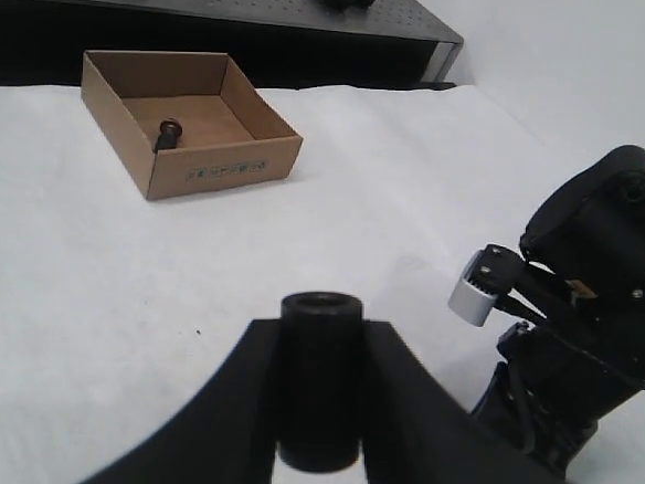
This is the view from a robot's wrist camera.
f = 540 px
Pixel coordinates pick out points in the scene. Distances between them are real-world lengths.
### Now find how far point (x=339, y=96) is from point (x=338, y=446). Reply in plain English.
Roughly 63.8 centimeters.

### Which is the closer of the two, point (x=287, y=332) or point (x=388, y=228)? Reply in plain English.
Point (x=287, y=332), it seems.

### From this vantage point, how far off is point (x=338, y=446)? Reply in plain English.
About 11.4 centimeters.

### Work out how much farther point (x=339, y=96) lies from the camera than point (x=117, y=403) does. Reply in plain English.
38.8 centimeters, approximately.

